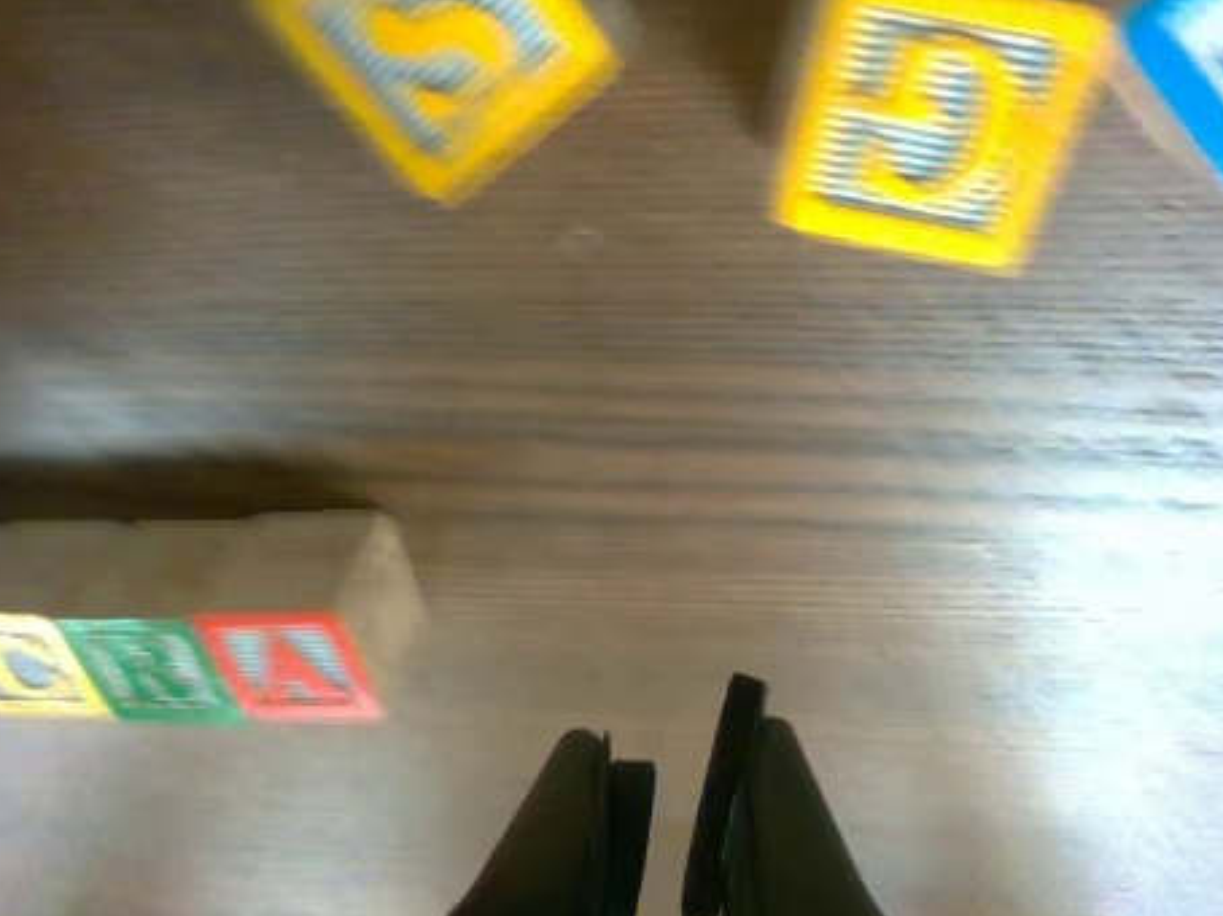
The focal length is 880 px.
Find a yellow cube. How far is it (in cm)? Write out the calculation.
Pixel: (952, 71)
Edge pixels: (799, 90), (1071, 145)
Apparent size = sqrt((1071 - 799)**2 + (145 - 90)**2) = 278 px
True size ~ 3.3 cm
Distance = focal length * true size / apparent size = 880 * 3.3 / 278 = 10.4 cm
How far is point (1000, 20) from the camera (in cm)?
9.5
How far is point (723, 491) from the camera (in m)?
0.173
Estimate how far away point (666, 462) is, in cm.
17.1
